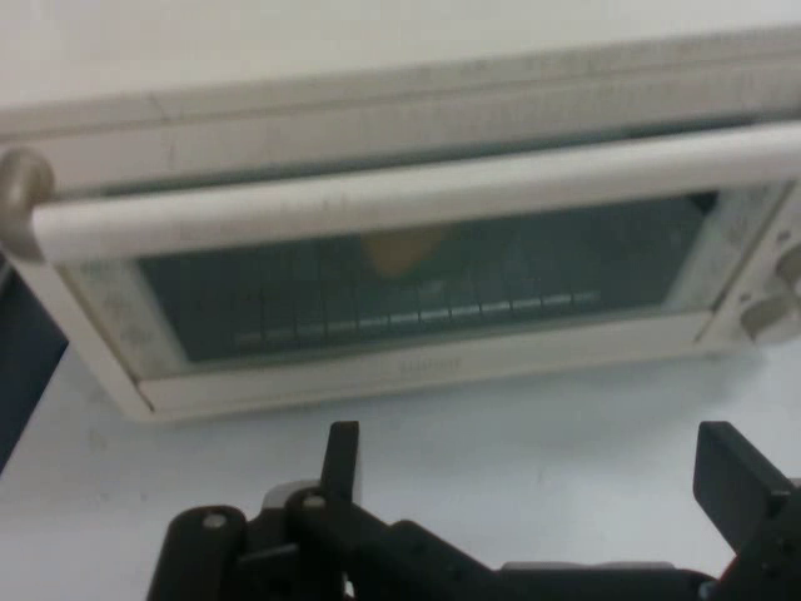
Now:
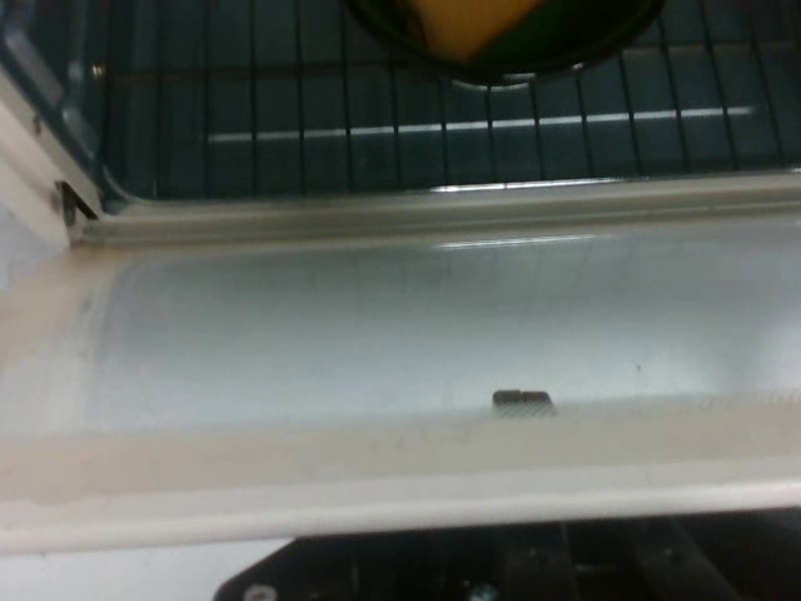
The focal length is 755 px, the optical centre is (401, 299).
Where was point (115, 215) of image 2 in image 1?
[173, 383]
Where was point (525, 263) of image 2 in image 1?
[455, 398]
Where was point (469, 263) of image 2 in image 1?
[417, 400]
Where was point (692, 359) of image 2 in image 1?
[575, 456]
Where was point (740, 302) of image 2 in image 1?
[604, 415]
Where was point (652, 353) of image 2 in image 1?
[547, 454]
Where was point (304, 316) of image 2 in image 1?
[303, 445]
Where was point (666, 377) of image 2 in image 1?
[558, 470]
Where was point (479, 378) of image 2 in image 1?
[428, 480]
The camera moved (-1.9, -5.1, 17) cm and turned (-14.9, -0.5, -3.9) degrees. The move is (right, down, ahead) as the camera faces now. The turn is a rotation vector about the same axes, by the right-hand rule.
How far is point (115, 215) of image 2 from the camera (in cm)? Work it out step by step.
Same point in image 1: (173, 383)
Lens distortion: small
Corrected for the turn = (173, 383) rotated by (14.9, 0.5, 3.9) degrees = (180, 170)
Disparity in x = 180 - 115 = 65 px
Pixels from centre = 180 - 401 = -221 px
Depth = (focal length * move right - pixels from centre * move ahead) / disparity = (755 * (-1.9) - (-221) * 17) / 65 = (-1434.5 - (-3757)) / 65 = 2322.5 / 65 = 35.7 cm
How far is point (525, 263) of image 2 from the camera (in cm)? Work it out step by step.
Same point in image 1: (455, 398)
Lens distortion: small
Corrected for the turn = (455, 398) rotated by (14.9, 0.5, 3.9) degrees = (461, 204)
Disparity in x = 461 - 525 = -64 px
Pixels from centre = 461 - 401 = 60 px
Depth = (focal length * move right - pixels from centre * move ahead) / disparity = (755 * (-1.9) - 60 * 17) / (-64) = (-1434.5 - 1020) / (-64) = -2454.5 / (-64) = 38.4 cm
